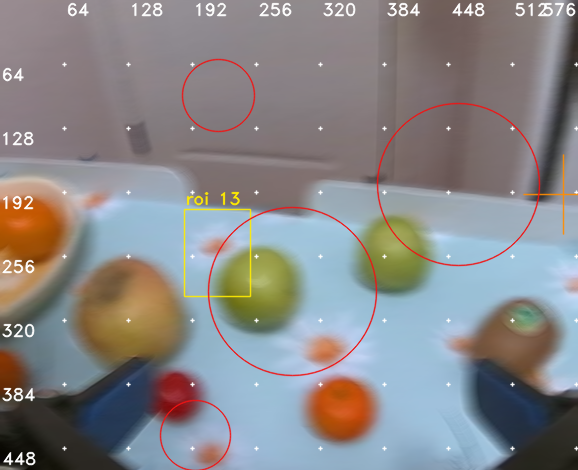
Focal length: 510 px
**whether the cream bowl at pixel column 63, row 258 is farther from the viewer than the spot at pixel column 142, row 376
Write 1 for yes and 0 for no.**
1

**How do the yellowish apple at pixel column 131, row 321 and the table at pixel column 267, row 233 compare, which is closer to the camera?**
The yellowish apple.

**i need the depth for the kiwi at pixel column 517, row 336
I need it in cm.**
Approx. 28.6 cm.

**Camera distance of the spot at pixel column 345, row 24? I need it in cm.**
Approx. 117.1 cm.

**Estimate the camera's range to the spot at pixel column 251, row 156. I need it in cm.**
Approx. 151.8 cm.

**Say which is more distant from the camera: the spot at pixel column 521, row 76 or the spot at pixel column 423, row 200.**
The spot at pixel column 521, row 76.

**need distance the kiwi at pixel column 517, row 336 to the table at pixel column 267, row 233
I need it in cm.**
Approx. 21.6 cm.

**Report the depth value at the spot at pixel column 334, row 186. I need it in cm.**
Approx. 40.8 cm.

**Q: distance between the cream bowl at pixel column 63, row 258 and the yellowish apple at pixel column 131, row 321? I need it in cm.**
Approx. 11.7 cm.

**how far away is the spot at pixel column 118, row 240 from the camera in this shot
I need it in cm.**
Approx. 43.3 cm.

